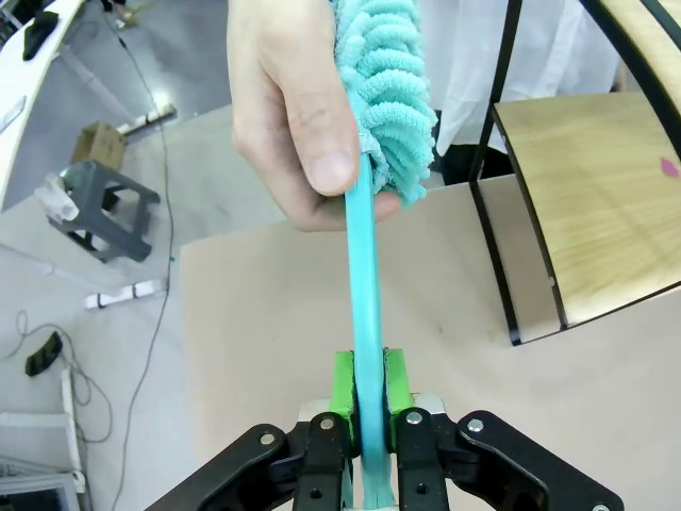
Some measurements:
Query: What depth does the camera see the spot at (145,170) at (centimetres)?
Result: roughly 174.4 centimetres
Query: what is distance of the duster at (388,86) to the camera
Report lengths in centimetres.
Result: roughly 13.1 centimetres
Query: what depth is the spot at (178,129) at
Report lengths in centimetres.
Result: roughly 178.3 centimetres
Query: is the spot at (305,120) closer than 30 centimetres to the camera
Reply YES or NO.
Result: YES
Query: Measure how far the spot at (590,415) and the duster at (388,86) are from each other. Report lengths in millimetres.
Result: roughly 423 millimetres
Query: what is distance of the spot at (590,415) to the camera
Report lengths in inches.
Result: roughly 14.0 inches
